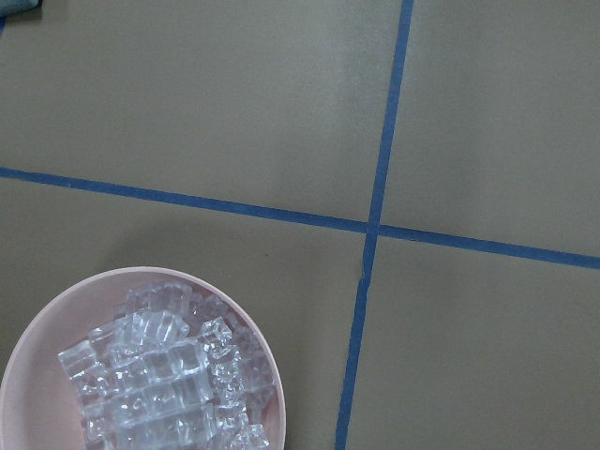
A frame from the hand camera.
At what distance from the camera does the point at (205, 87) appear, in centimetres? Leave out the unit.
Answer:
41.5
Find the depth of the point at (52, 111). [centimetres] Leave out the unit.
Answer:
42.8
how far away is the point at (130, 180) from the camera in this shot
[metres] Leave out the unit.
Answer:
0.413
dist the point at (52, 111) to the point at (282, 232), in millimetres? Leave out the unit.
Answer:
260
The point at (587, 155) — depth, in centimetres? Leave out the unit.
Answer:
37.7
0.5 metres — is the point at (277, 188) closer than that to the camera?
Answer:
Yes.
